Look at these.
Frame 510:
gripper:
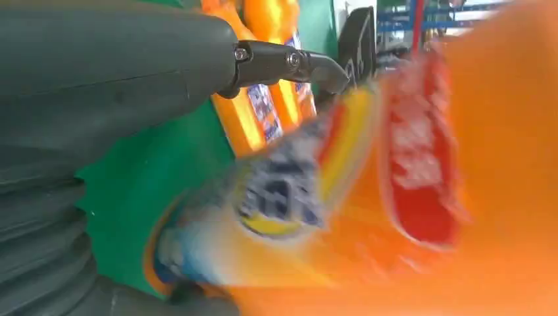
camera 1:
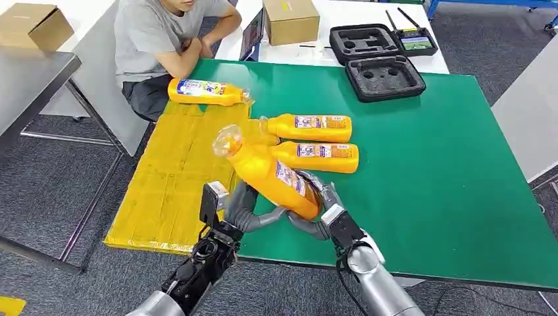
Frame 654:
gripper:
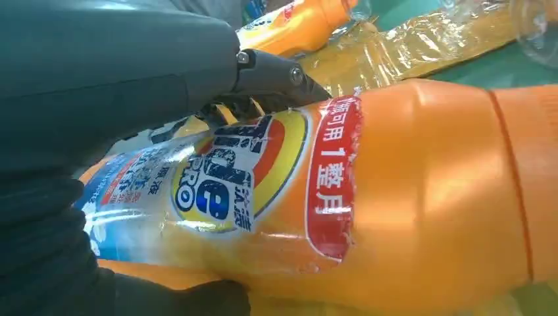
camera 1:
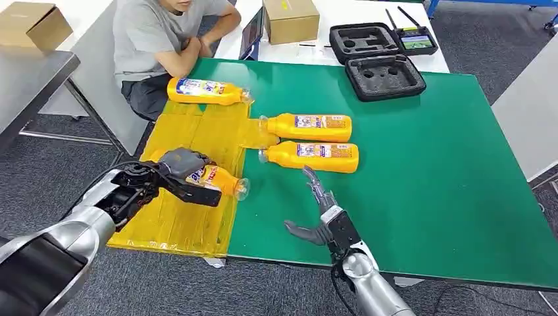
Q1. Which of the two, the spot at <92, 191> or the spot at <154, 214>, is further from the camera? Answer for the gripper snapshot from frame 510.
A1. Probably the spot at <154, 214>.

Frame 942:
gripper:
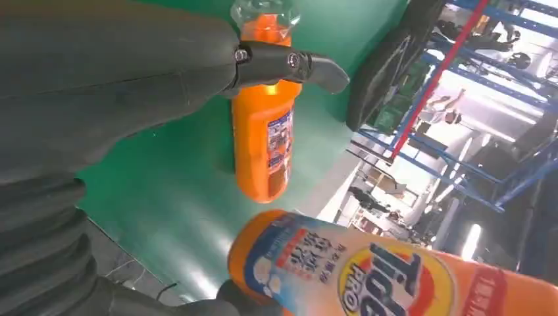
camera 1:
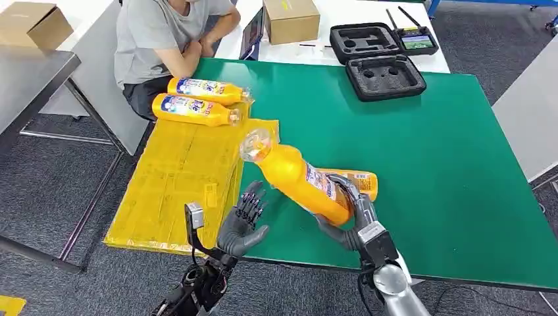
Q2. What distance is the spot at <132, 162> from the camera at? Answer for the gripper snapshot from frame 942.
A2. It's roughly 24.8 centimeters from the lens.

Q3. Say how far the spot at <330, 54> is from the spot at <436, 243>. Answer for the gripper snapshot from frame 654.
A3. roughly 30.0 centimeters

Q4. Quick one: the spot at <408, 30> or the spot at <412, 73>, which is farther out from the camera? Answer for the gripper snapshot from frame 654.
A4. The spot at <408, 30> sits farther back.

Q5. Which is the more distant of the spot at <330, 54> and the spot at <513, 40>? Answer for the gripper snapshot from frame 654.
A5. The spot at <330, 54> is farther.

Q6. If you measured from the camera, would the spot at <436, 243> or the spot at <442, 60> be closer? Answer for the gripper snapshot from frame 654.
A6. The nearer one is the spot at <436, 243>.

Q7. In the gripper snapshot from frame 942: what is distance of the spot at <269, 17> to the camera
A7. It's about 24.1 centimeters away.

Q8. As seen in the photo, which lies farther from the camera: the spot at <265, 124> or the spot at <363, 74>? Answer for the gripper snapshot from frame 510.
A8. The spot at <363, 74> lies farther out.

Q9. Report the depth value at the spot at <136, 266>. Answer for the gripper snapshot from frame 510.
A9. Its depth is about 27.8 centimeters.

